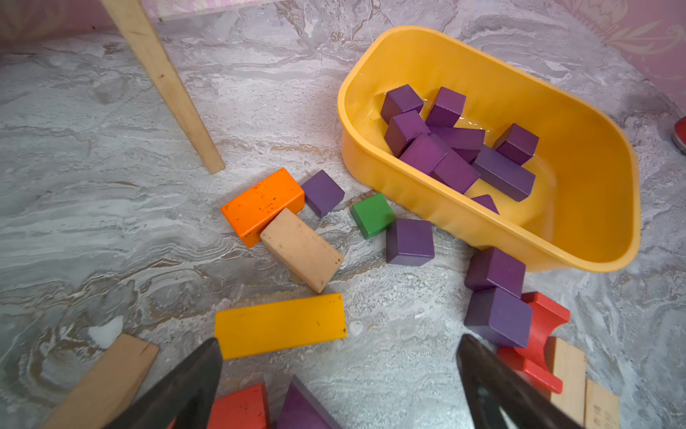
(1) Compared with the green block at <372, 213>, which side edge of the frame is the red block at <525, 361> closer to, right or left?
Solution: Right.
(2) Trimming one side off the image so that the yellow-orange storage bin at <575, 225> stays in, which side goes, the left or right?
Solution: Left.
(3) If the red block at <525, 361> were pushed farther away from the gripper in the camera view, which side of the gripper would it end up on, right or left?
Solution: Right.
